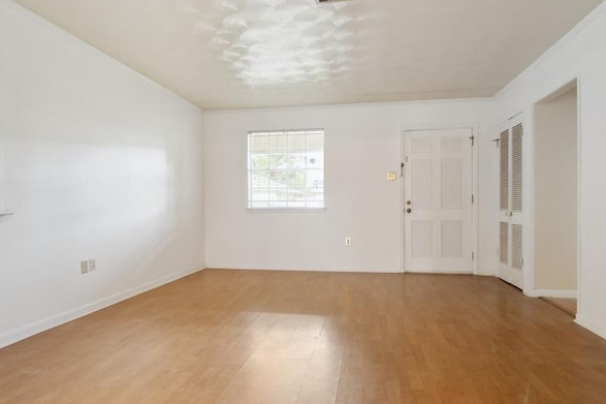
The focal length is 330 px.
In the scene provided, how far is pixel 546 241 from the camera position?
3.74m

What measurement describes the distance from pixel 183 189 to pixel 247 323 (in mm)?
2803

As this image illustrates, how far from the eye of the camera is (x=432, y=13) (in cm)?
269

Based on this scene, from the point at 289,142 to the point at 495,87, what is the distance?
3.09 meters

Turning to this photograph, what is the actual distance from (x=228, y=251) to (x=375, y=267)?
2447 mm

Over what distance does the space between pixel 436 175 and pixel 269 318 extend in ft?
11.1

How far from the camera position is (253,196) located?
18.7 ft

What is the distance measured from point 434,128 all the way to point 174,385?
467 cm

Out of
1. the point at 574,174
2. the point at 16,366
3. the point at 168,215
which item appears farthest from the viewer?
the point at 168,215

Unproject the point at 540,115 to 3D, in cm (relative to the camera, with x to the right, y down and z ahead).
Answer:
(271, -99, 372)

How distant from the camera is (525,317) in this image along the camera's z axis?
3146 millimetres

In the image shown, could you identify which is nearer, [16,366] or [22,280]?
[16,366]

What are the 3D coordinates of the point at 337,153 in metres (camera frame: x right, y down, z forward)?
(0.55, -0.78, 5.35)

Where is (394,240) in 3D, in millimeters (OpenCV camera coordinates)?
(1441, 596, 5190)

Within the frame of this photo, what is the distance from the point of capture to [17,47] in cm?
272

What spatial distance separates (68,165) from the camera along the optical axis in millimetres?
3194

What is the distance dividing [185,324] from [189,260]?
7.77 feet

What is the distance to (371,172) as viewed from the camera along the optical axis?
5256 millimetres

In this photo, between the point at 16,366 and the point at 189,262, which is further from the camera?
the point at 189,262

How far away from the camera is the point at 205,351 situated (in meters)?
2.51

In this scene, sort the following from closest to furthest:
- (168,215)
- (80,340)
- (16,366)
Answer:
(16,366) → (80,340) → (168,215)

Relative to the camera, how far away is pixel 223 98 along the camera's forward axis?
507 centimetres
